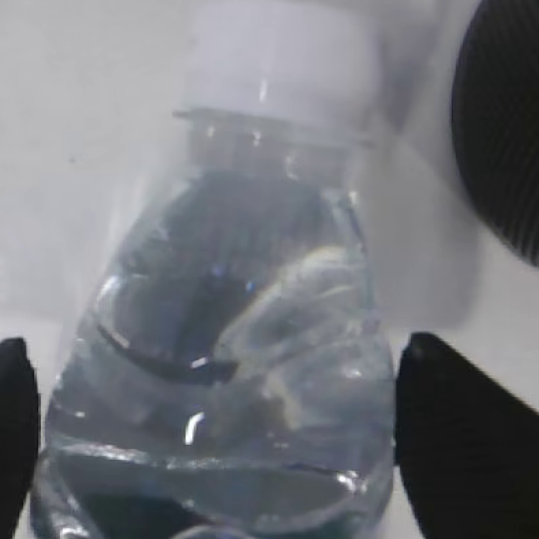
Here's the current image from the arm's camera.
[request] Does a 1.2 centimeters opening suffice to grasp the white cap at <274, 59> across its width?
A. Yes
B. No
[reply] B
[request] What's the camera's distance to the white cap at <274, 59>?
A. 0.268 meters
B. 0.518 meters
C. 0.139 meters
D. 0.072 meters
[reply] C
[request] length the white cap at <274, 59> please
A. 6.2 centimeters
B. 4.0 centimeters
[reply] B
